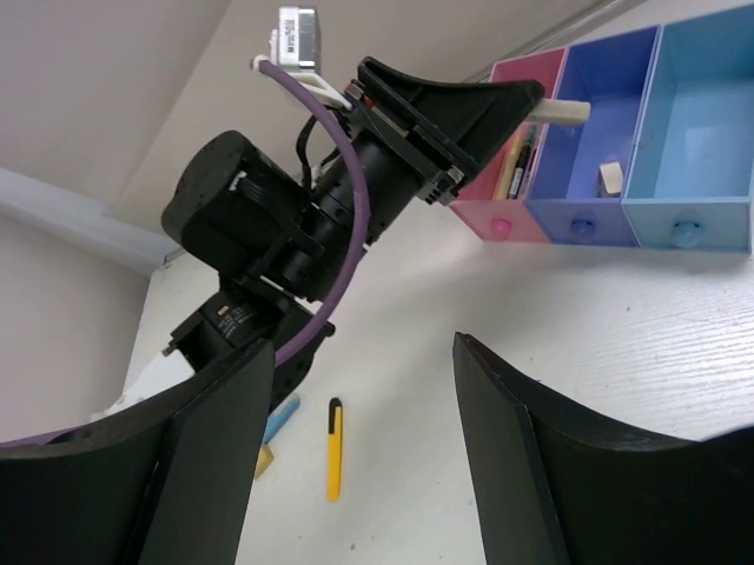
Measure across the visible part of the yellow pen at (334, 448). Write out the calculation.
Actual size: about 10.1 cm
Edge pixels: (333, 500), (336, 398)
Size in the image = sqrt((336 - 333)^2 + (500 - 398)^2) = 102 px
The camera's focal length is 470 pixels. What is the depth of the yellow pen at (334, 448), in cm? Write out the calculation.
Distance from the camera = focal length * actual size / size in the image = 470 * 10.1 / 102 = 46.5 cm
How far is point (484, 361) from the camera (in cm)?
11.6
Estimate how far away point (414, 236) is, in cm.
54.1
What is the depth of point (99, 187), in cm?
82.3
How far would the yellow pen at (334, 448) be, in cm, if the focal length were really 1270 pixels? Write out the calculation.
Distance from the camera = focal length * actual size / size in the image = 1270 * 10.1 / 102 = 125.8 cm
